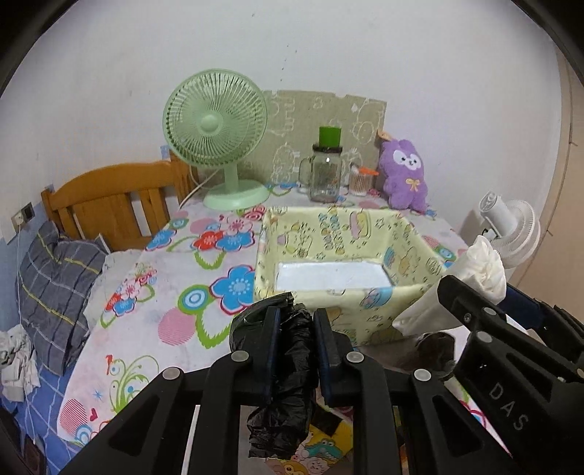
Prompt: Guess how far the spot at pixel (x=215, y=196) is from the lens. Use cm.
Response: 52.0 centimetres.

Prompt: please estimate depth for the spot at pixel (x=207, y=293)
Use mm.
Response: 296 millimetres or so.

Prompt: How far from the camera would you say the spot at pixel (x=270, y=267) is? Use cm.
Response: Roughly 24.2 centimetres.

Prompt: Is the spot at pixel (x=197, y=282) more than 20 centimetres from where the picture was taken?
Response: yes

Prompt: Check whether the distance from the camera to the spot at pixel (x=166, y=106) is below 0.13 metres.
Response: no

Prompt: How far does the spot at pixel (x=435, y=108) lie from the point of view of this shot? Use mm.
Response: Depth: 483 millimetres.

